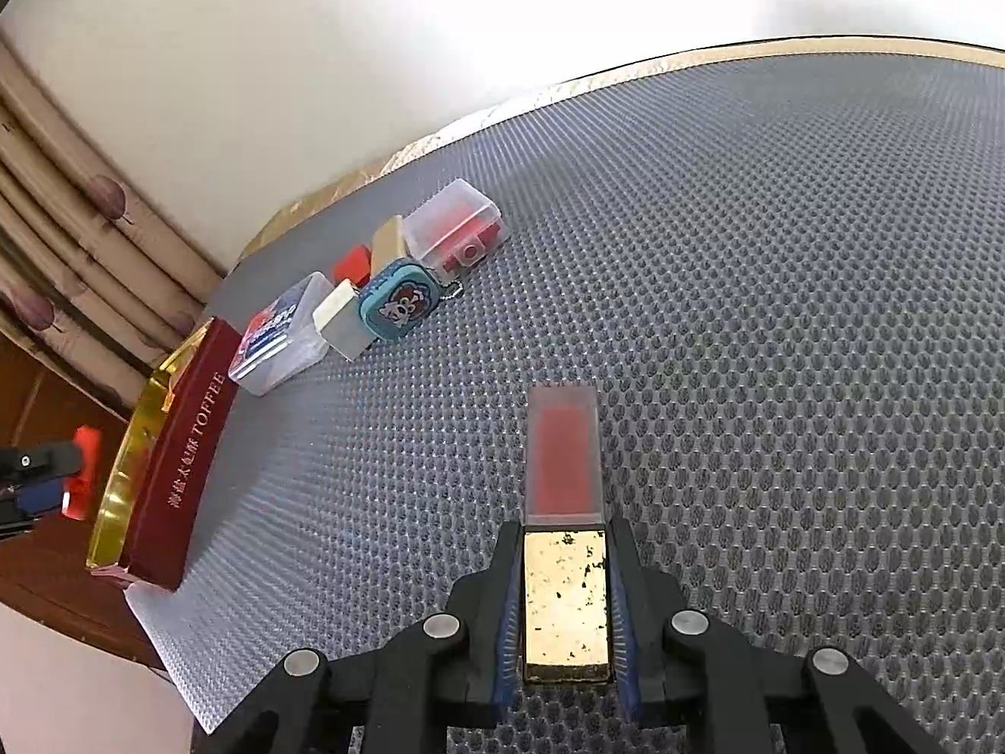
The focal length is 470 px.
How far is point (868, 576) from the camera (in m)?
0.106
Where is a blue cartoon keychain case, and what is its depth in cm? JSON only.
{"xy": [398, 305], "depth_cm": 24.7}
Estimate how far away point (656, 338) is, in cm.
17.8
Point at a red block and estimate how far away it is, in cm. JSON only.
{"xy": [353, 262], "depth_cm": 30.9}
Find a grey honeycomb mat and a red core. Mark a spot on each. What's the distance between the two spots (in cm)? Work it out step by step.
Grey honeycomb mat: pixel (835, 396), depth ≈ 13.7 cm
Red core: pixel (565, 457), depth ≈ 12.8 cm
Gap across the image ≈ 9.2 cm
Depth gap = 13.7 - 12.8 = 0.9 cm
Straight-line distance = √(gap across the image² + depth gap²) = √(9.2² + 0.9²) = 9.2 cm
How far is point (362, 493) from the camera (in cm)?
20.7
